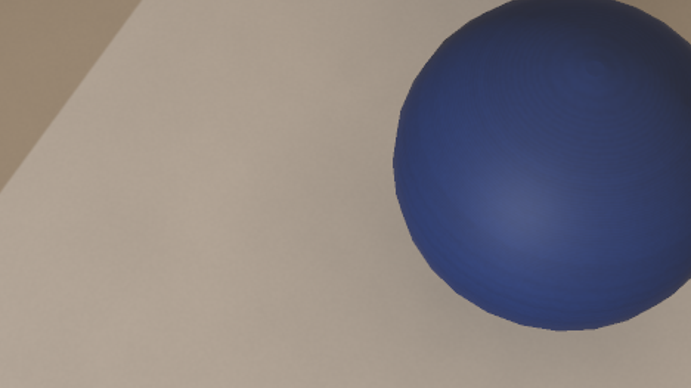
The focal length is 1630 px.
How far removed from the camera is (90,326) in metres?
0.287

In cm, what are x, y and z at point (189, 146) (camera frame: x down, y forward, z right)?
(-0.9, 30.6, -2.9)

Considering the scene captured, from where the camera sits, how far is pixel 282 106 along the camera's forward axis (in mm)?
312

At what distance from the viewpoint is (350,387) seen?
0.285m

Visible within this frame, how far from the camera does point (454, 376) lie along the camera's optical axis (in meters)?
0.287

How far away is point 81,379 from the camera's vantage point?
282mm

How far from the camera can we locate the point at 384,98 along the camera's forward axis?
0.314 m

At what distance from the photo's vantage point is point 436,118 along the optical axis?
26.0 centimetres

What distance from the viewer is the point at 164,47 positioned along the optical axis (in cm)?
31.7

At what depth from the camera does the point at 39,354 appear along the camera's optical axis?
0.284 meters
